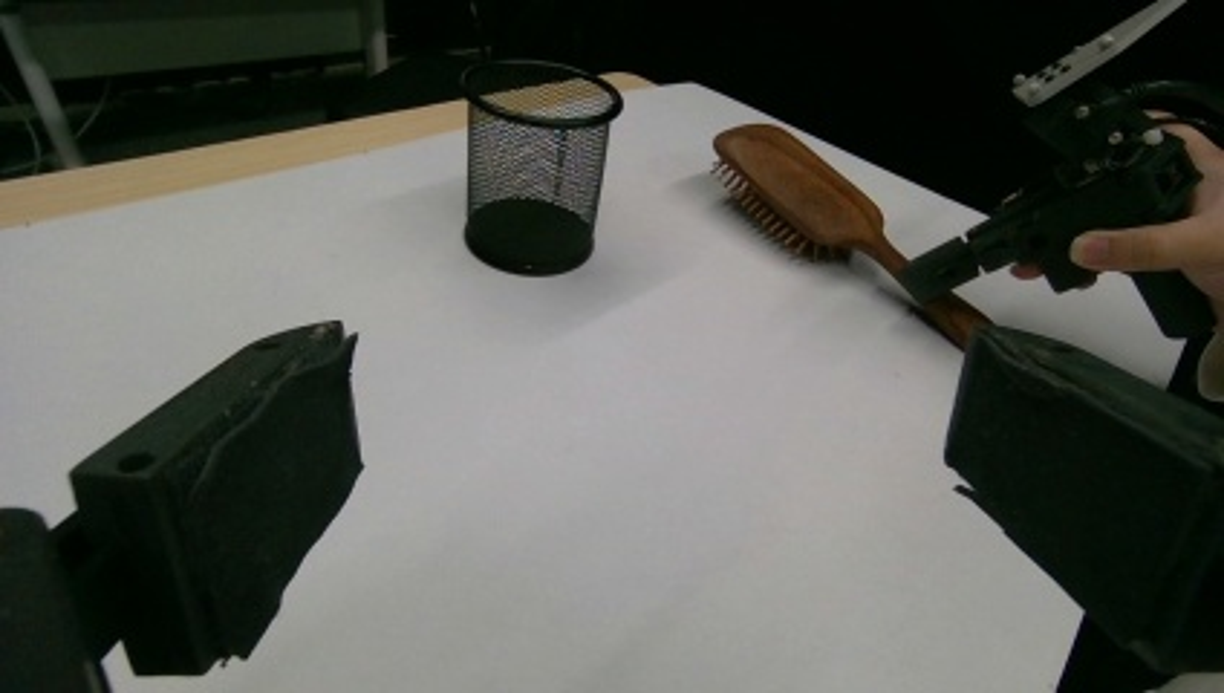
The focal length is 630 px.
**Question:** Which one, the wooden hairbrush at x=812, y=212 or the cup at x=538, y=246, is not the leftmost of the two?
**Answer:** the wooden hairbrush

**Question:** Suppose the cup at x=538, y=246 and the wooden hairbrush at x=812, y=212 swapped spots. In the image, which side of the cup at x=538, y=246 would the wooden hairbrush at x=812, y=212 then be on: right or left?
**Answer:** left

